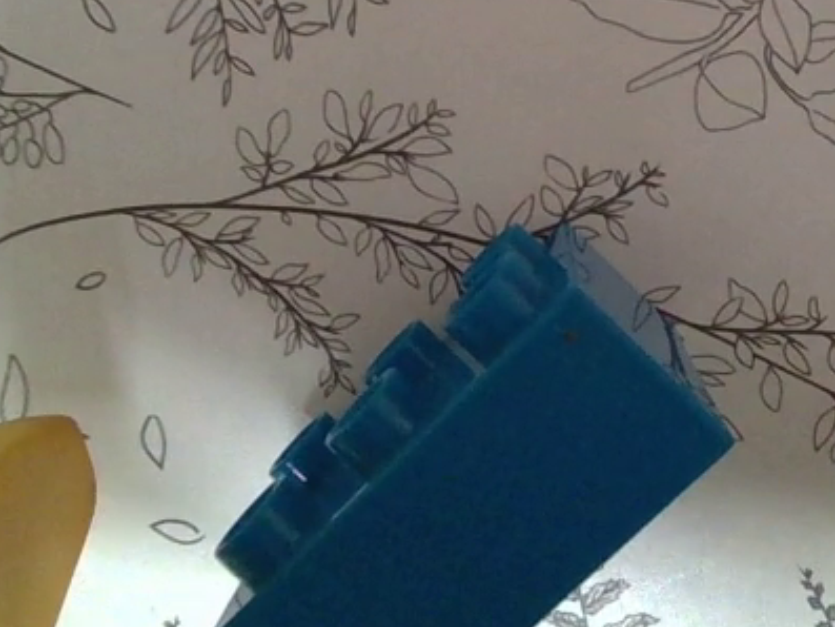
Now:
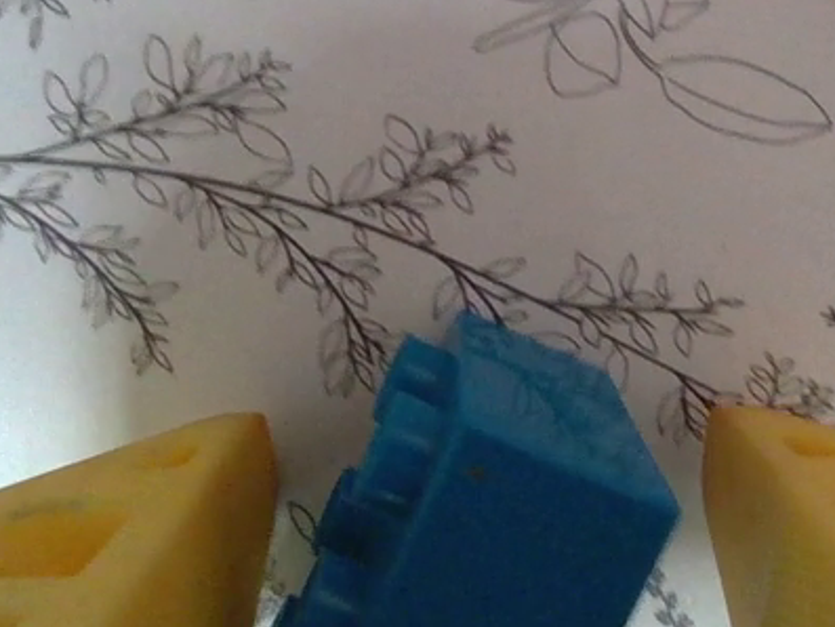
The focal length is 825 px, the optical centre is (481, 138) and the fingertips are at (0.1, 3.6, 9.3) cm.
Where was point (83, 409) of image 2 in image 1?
[276, 427]
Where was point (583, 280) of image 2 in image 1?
[736, 305]
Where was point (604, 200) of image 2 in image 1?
[755, 229]
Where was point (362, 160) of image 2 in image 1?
[524, 198]
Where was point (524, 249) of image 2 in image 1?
[679, 277]
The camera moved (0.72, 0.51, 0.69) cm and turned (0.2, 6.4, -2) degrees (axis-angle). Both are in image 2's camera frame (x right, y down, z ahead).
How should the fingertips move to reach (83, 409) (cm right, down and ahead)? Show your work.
Same point in image 1: (276, 427)
Lens distortion: small
Without the rotation = (276, 427) rotated by (-0.2, -6.4, 2) degrees = (164, 431)
Parallax in x = 164 - 83 = 81 px
Pixels from centre = 164 - 481 = -317 px
Depth = (focal length * move right - pixels from centre * move ahead) / parallax = (825 * 0.72 - (-317) * 0.69) / 81 = (594 - (-218.73)) / 81 = 812.73 / 81 = 10.0 cm
Right of the camera = (x - centre x) * depth / focal length = (83 - 481) * 10.0 / 825 = -4.8 cm
Down from the camera = (y - centre y) * depth / focal length = (409 - 138) * 10.0 / 825 = 3.3 cm
From the fingertips = (right, down, depth) - fingertips = (-4.8, 3.3, 10.0) - (0.1, 3.6, 9.3) = (-4.9, -0.3, 0.7) cm
Between the fingers? no
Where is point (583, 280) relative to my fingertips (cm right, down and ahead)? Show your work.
Same point in image 1: (736, 305)
Lens distortion: small
Without the rotation = (736, 305) rotated by (-0.2, -6.4, 2) degrees = (632, 310)
Parallax in x = 632 - 583 = 49 px
Pixels from centre = 632 - 481 = 151 px
Depth = (focal length * move right - pixels from centre * move ahead) / parallax = (825 * 0.72 - 151 * 0.69) / 49 = (594 - 104.19) / 49 = 489.81 / 49 = 10.0 cm
Right of the camera = (x - centre x) * depth / focal length = (583 - 481) * 10.0 / 825 = 1.2 cm
Down from the camera = (y - centre y) * depth / focal length = (280 - 138) * 10.0 / 825 = 1.7 cm
From the fingertips = (right, down, depth) - fingertips = (1.2, 1.7, 10.0) - (0.1, 3.6, 9.3) = (1.1, -1.9, 0.7) cm
Between the fingers? maybe
